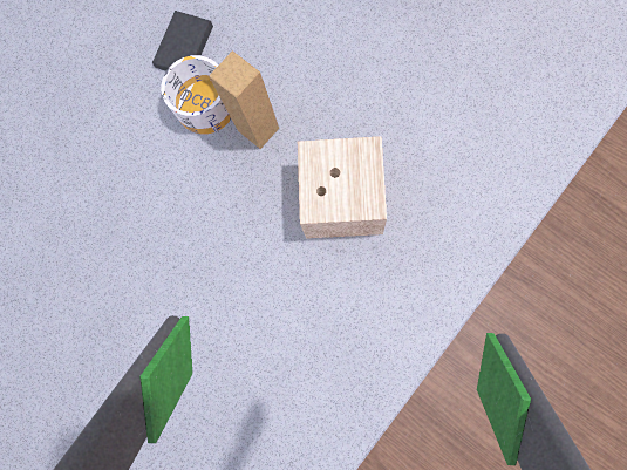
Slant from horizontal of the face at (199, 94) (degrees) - 0 degrees
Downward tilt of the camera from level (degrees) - 76 degrees
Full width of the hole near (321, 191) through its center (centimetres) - 1 centimetre
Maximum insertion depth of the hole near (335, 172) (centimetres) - 2 centimetres
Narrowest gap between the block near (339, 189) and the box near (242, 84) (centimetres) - 5 centimetres
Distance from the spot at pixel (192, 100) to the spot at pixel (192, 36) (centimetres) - 7 centimetres
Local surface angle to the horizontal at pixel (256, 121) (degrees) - 90 degrees
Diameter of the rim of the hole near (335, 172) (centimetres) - 1 centimetre
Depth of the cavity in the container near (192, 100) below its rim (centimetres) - 4 centimetres
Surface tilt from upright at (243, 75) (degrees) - 90 degrees
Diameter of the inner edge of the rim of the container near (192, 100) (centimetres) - 6 centimetres
